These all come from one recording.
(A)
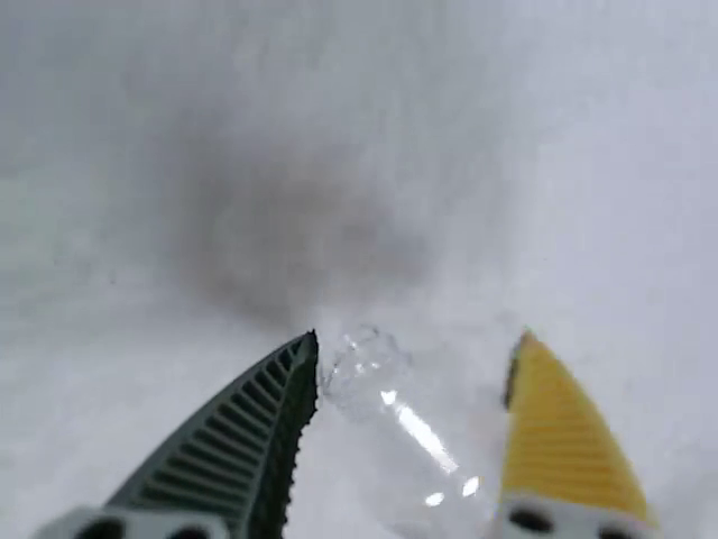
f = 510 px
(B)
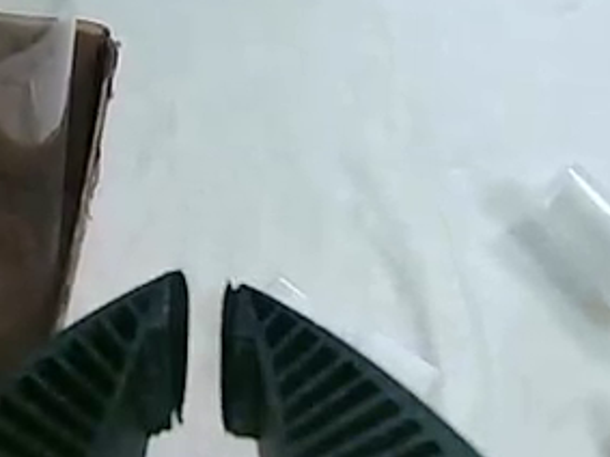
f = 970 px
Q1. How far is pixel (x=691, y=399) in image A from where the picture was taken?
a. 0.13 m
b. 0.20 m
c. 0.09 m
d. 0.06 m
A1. b

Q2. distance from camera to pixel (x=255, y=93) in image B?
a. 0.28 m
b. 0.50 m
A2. a

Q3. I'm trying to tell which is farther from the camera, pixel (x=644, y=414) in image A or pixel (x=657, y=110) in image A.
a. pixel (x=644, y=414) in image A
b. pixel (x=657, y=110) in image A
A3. a

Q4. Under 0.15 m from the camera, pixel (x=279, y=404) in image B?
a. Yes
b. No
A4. a

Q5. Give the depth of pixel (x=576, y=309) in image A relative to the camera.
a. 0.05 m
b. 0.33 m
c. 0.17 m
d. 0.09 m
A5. c

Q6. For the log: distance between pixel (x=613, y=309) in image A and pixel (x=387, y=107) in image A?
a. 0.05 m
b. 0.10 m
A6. b

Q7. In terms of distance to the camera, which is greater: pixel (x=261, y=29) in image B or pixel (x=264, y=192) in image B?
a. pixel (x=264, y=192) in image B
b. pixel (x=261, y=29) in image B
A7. b

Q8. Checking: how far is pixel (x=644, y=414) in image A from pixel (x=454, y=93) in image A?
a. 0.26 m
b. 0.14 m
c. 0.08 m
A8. b

